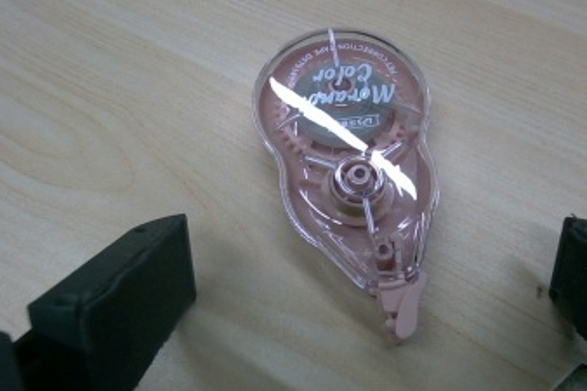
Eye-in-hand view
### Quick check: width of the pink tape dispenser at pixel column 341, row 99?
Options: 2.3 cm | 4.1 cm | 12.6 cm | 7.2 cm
4.1 cm

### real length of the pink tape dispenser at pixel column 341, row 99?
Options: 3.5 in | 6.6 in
3.5 in

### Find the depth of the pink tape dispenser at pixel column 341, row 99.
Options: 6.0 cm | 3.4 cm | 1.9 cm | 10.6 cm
10.6 cm

